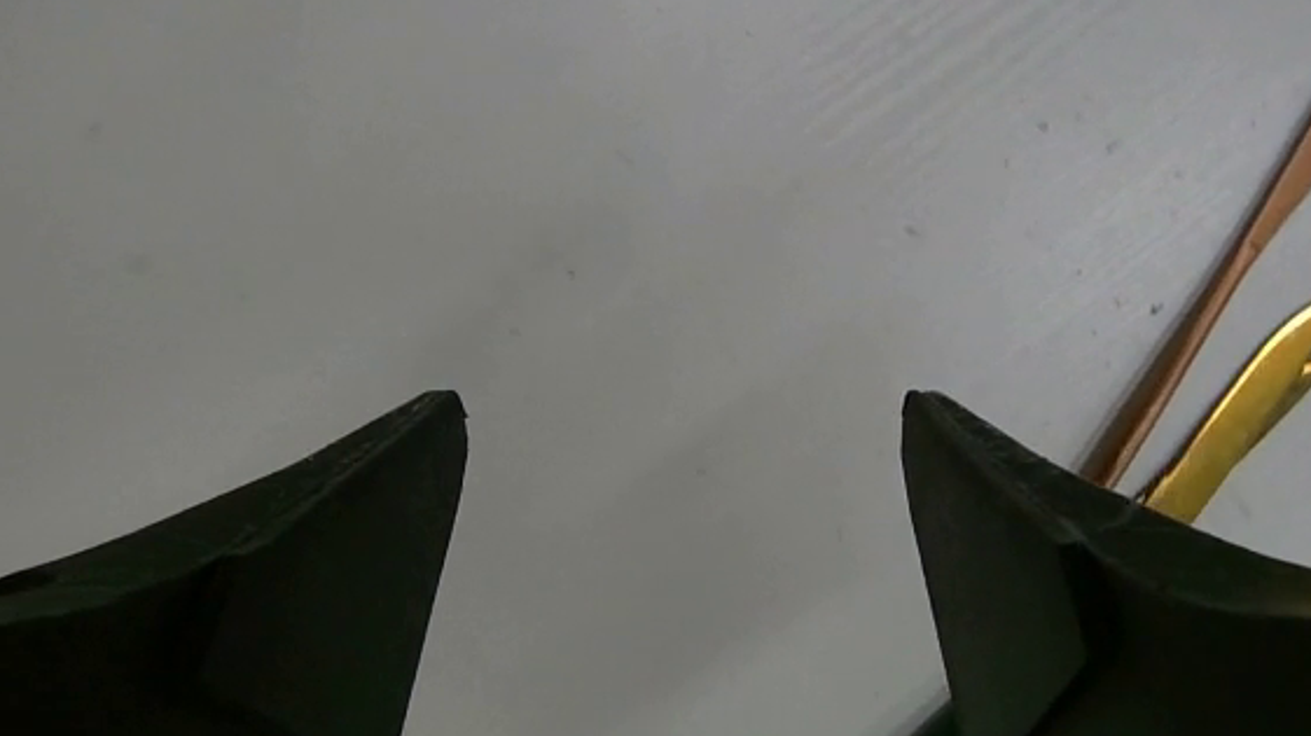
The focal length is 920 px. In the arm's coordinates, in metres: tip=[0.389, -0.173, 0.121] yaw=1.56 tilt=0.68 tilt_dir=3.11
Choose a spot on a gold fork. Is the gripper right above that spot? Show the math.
Gold fork: at (1258, 405)
Spot straight below the gripper: (685, 293)
Offset right in the picture ≈ 0.166 m
Offset up in the picture ≈ -0.036 m
Picture right, in the arm's axes = (cos(yaw), sin(yaw)) = (cos(1.56), sin(1.56)) = (0.011, 1.000)
Picture up, in the arm's axes = (-sin(yaw), cos(yaw)) = (-1.000, 0.011)
Move = offset right * picture right + offset up * picture up = 0.166 * (0.011, 1.000) + (-0.036) * (-1.000, 0.011) = (0.038, 0.166) m
Target = tip + move = (0.389, -0.173) + (0.038, 0.166) = (0.427, -0.007) m
Distance to move = sqrt(0.038^2 + 0.166^2) = 0.170 m
Lined up (within 0.02 m)? 0.170 >= 0.02, so no
